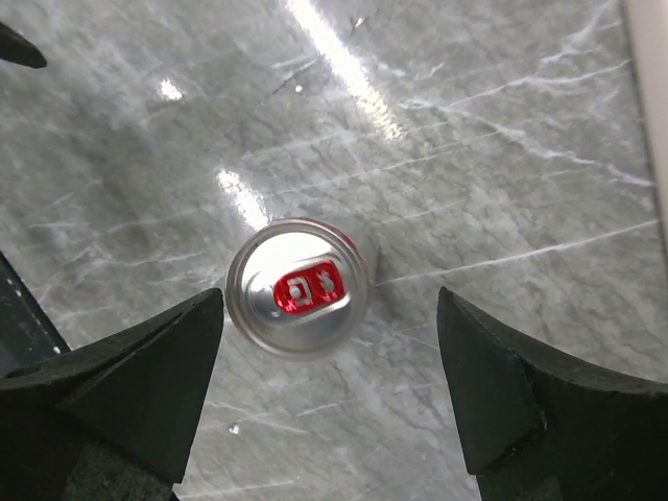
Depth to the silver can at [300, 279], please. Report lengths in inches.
5.7
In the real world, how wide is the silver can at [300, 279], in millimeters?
53
